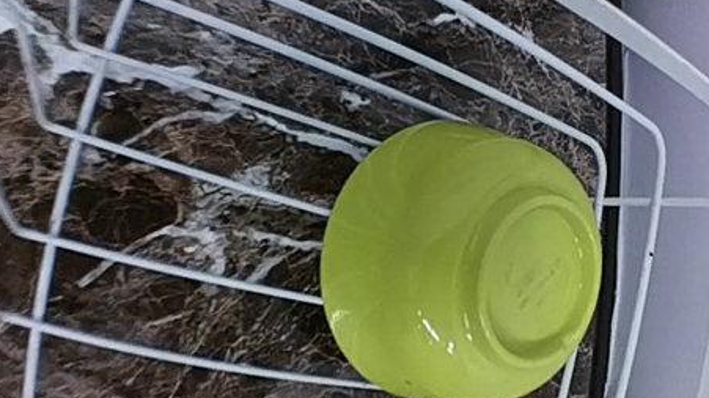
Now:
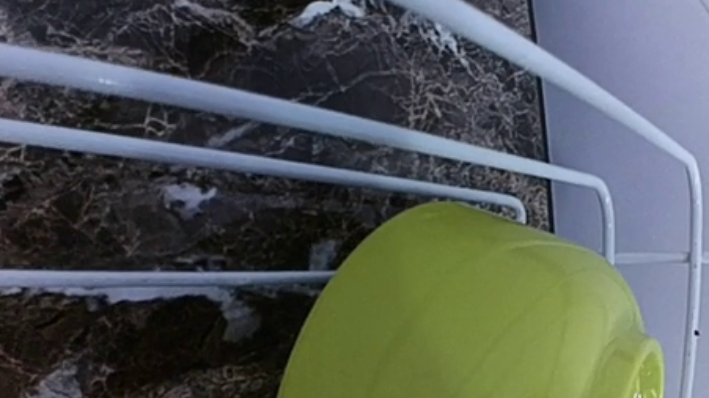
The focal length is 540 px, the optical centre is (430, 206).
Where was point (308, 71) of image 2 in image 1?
[435, 51]
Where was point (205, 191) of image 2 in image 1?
[363, 99]
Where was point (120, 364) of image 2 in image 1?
[294, 174]
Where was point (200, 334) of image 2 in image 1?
[343, 176]
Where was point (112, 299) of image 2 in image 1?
[299, 139]
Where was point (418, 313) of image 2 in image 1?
[454, 143]
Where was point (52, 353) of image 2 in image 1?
[260, 155]
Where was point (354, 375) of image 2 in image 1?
[416, 166]
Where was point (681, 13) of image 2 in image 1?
out of view
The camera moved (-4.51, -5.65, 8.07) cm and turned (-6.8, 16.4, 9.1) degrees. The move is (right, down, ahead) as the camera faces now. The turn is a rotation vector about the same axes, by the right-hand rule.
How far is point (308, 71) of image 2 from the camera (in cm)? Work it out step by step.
Same point in image 1: (435, 51)
Lens distortion: small
With the camera's turn undone = (435, 51) rotated by (6.8, -16.4, -9.1) degrees = (241, -16)
Disparity in y = -16 − 71 = -87 px
Pixels from centre = -16 − 206 = -222 px
Depth = (focal length × move down − pixels from centre × move ahead) ÷ disparity = (540 × (-5.65) − (-222) × 8.07) ÷ (-87) = (-3051 − (-1791.54)) ÷ (-87) = -1259.46 ÷ (-87) = 14.5 cm
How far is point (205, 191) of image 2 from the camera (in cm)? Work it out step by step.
Same point in image 1: (363, 99)
Lens distortion: too large to triangulate
Depth ≈ 11.7 cm
